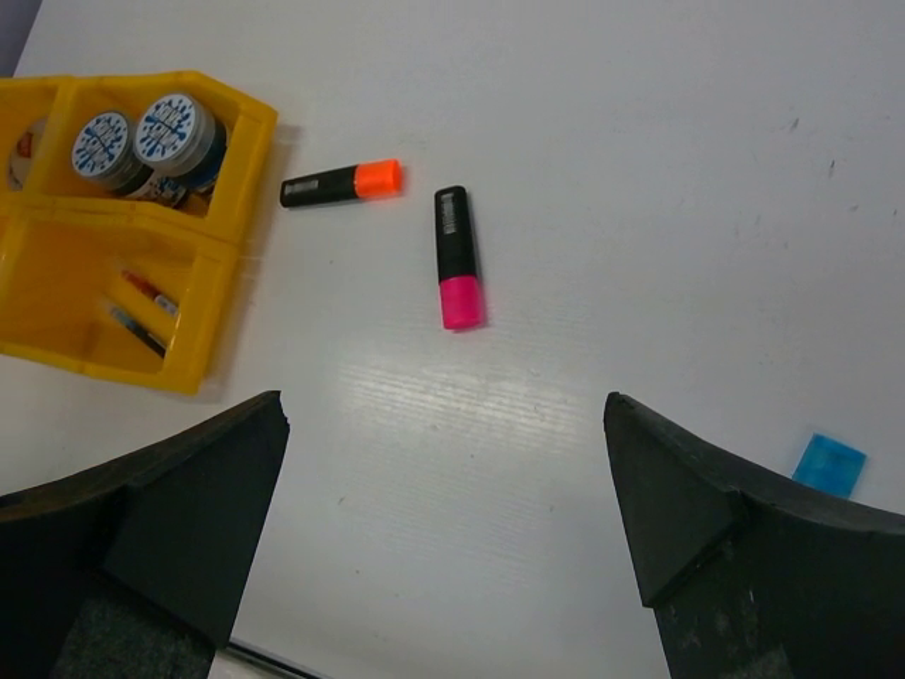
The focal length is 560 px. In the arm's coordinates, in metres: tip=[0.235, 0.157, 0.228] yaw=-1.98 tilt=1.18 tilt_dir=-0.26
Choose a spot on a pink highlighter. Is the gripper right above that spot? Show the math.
Pink highlighter: at (457, 262)
Where the gripper would land: (578, 457)
Gap right in the picture ≈ -0.072 m
Gap up in the picture ≈ 0.130 m
Picture right, in the arm's axes = (cos(yaw), sin(yaw)) = (cos(-1.98), sin(-1.98)) = (-0.398, -0.917)
Picture up, in the arm's axes = (-sin(yaw), cos(yaw)) = (0.917, -0.398)
Move = gap right * picture right + gap up * picture up = -0.072 * (-0.398, -0.917) + 0.130 * (0.917, -0.398) = (0.148, 0.014) m
New position = tip + move = (0.235, 0.157) + (0.148, 0.014) = (0.383, 0.171) m
Distance to move = sqrt(0.148^2 + 0.014^2) = 0.149 m
Lined up (within 0.02 m)? 0.149 >= 0.02, so no
